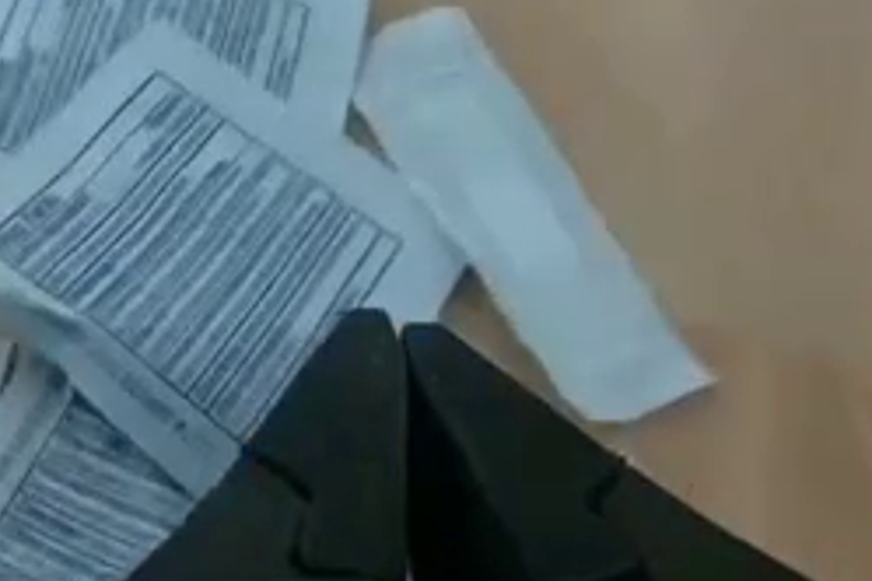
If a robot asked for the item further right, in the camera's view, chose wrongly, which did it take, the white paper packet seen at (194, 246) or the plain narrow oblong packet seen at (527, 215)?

The white paper packet.

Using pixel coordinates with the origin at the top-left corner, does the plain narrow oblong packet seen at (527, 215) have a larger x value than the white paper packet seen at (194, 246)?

Yes.

